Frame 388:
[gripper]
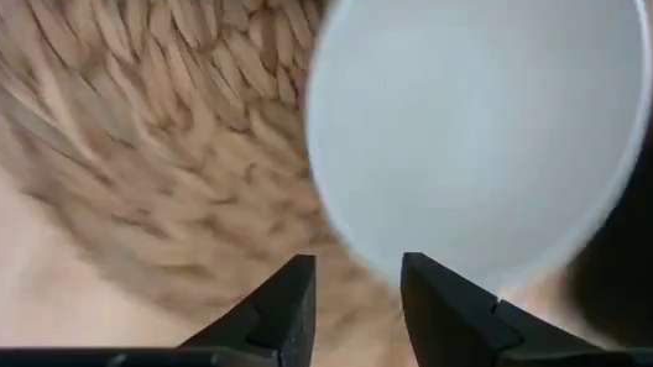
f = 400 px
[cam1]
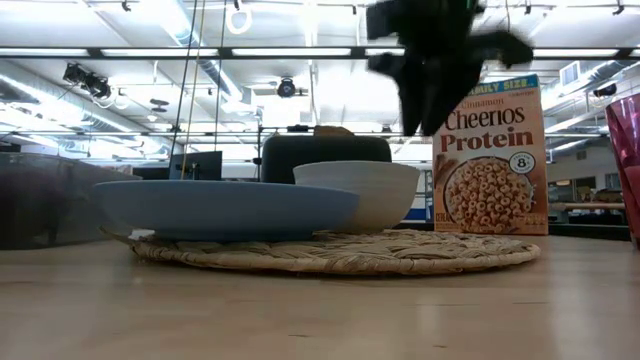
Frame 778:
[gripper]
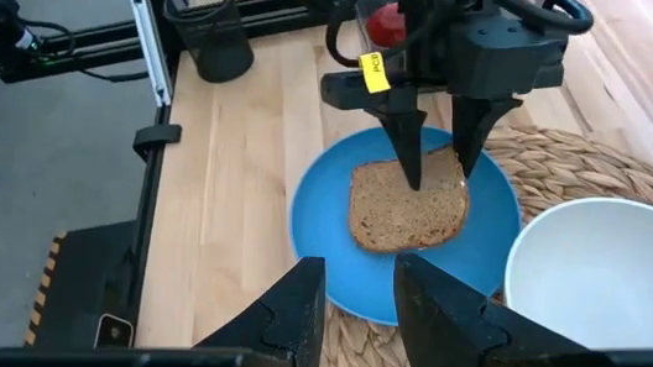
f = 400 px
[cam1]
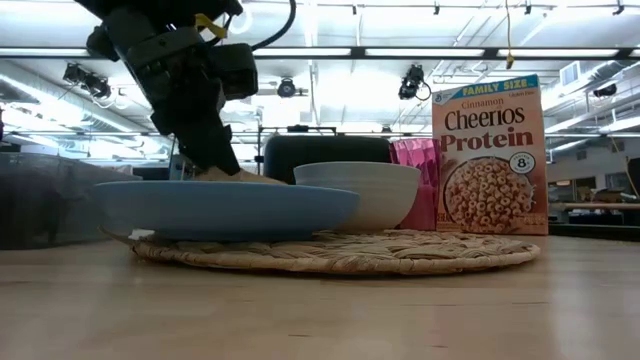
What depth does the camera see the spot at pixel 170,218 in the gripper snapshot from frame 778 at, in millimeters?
439 mm
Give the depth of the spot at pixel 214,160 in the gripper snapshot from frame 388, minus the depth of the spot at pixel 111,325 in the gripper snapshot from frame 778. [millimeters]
-139 mm
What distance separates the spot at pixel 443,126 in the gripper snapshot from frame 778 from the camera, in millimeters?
455 mm
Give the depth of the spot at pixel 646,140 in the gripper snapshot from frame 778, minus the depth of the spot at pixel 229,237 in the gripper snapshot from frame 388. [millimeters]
196 mm
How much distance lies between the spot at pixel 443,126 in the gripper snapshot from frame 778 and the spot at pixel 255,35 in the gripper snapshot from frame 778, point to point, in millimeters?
310 mm
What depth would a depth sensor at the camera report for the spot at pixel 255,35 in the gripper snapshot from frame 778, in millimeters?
590 mm
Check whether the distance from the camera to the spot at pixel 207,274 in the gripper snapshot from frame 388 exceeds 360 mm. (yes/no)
No
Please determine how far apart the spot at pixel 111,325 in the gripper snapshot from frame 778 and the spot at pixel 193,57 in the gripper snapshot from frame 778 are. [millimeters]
354 mm
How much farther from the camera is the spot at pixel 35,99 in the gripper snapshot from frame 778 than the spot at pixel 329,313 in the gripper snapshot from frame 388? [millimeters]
1695 mm
